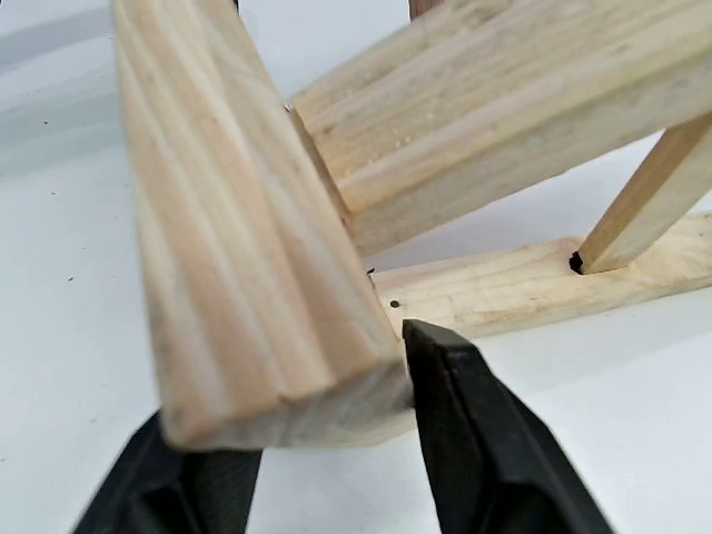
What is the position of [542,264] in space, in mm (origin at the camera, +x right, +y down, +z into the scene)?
(93, -16, 164)

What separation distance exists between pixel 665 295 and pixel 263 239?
20.2 centimetres

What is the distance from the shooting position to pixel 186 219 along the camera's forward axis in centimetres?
6.8

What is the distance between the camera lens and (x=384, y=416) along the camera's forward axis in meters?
0.086

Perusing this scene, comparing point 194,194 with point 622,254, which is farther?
point 622,254

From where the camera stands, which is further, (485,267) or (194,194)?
(485,267)

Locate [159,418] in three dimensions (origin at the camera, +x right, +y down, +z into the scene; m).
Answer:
(-0.037, 0.024, 0.066)

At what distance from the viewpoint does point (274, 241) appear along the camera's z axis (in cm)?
6.6

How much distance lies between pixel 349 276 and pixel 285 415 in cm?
2.8

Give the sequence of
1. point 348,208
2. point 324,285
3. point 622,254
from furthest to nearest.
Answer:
point 622,254
point 348,208
point 324,285

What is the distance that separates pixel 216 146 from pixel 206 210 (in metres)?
0.015

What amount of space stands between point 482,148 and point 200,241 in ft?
0.206

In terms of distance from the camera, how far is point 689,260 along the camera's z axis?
0.162m

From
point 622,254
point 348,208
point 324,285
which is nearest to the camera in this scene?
point 324,285

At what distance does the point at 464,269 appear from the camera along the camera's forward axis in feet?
0.539

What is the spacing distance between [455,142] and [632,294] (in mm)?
141

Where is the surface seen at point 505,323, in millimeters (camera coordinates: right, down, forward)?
(73, 12, 158)

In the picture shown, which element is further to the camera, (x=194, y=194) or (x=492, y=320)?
(x=492, y=320)

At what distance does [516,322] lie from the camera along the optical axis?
0.520 ft

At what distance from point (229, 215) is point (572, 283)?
0.519 ft

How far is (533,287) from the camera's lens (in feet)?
0.520

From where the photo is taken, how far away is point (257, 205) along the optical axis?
68 mm

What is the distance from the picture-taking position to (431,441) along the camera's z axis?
0.248 ft
